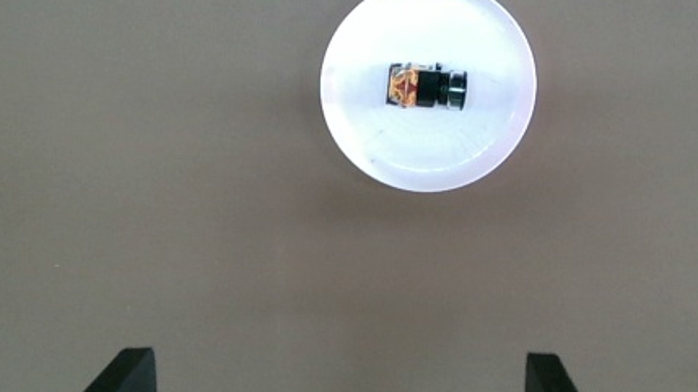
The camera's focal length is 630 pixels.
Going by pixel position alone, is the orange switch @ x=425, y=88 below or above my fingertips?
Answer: Above
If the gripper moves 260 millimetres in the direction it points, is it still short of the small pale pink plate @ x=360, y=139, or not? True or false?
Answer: True
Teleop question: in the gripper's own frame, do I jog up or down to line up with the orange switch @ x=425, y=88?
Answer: up
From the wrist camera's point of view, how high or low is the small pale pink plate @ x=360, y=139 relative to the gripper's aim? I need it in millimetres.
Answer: 13 up
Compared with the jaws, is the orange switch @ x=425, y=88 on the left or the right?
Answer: right
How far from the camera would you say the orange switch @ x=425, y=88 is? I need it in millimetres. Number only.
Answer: 528
